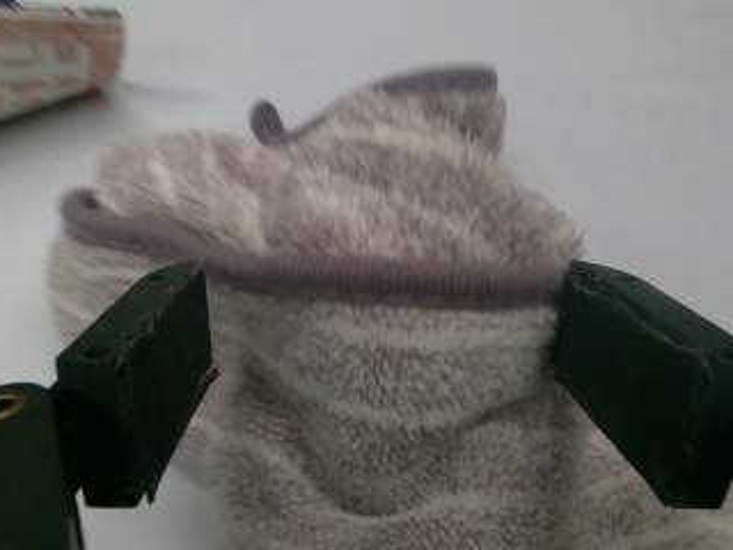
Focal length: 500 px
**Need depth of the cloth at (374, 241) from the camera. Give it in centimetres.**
9.4 cm

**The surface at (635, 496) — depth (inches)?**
3.7 in

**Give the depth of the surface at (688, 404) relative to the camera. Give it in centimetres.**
6.8 cm

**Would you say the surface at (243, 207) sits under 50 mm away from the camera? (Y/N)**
N

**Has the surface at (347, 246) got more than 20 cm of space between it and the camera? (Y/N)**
N

